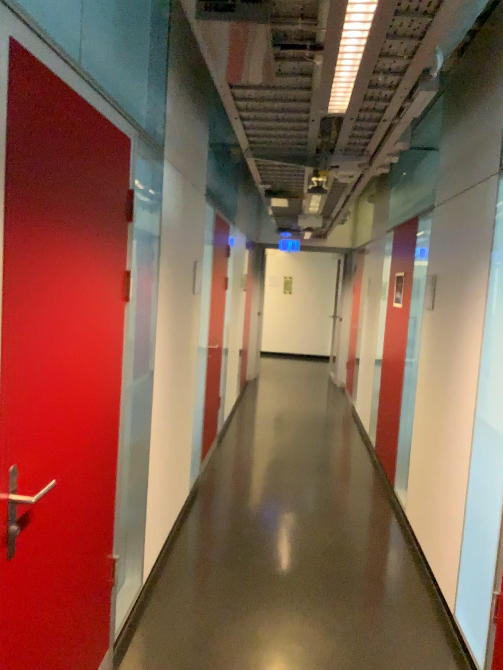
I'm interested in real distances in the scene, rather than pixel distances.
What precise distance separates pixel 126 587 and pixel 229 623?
520 millimetres

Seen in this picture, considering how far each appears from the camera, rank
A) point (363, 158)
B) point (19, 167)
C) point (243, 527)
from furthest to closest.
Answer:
point (243, 527) > point (363, 158) > point (19, 167)

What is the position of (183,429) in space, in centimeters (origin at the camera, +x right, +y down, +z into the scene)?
(-44, 61, 378)

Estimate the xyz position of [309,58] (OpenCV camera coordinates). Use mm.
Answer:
(179, -858, 1812)

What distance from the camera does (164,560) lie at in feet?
10.8

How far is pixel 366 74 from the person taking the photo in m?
1.86

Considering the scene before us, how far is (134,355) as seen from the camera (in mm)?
2755

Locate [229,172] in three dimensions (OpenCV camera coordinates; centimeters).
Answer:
(-16, -117, 423)

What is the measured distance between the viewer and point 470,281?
275cm

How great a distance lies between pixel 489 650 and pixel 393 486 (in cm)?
230

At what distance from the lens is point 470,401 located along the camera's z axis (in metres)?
2.66

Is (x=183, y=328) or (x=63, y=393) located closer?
(x=63, y=393)

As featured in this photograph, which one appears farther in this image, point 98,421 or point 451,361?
point 451,361

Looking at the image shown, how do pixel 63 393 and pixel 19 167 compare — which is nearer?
pixel 19 167

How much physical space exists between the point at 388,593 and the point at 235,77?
8.62 ft

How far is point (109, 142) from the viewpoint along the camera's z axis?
6.35ft

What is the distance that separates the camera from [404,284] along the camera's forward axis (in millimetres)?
4537

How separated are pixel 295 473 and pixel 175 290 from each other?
2274 millimetres

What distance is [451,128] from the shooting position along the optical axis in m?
3.30

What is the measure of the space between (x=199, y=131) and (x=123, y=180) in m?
1.36

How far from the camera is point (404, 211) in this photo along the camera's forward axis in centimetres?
456

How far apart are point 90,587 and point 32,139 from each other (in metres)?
1.53

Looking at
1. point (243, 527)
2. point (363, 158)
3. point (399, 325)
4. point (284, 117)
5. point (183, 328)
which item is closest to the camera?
point (284, 117)
